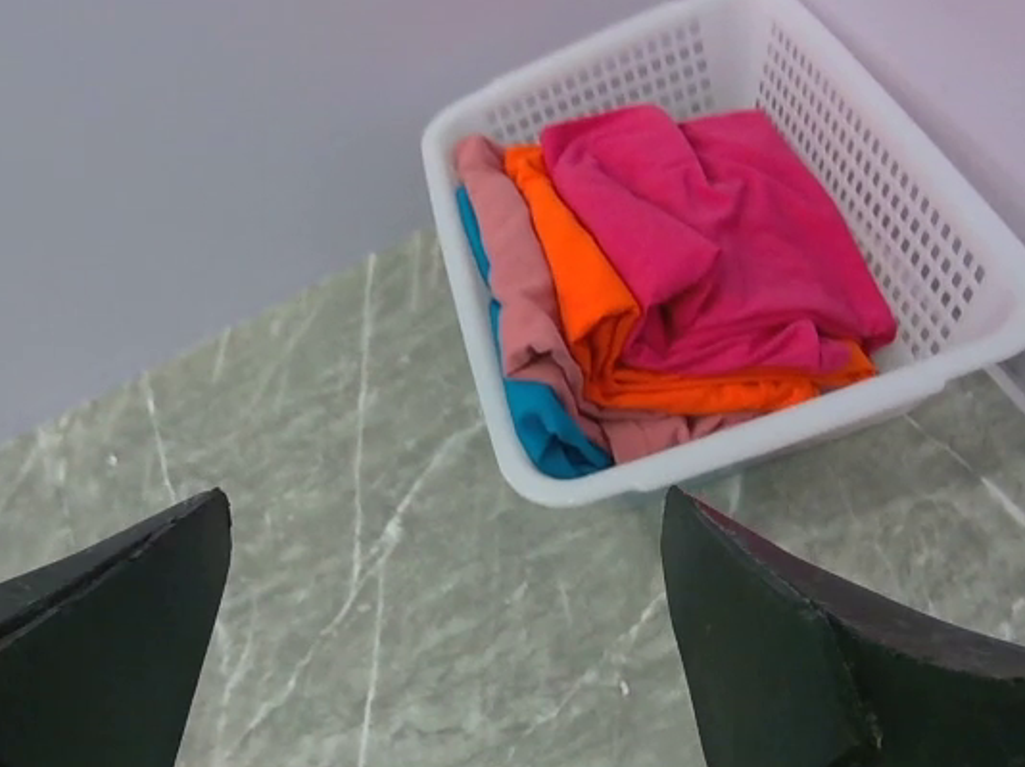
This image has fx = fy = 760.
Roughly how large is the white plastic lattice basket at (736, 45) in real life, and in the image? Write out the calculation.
Actual span ≈ 26.5 cm
Edges: (460, 323), (939, 152)
Span in pixels = sqrt((939 - 460)^2 + (323 - 152)^2) = 509 px
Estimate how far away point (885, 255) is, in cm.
42.9
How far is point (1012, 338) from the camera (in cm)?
32.4
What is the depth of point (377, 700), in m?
0.455
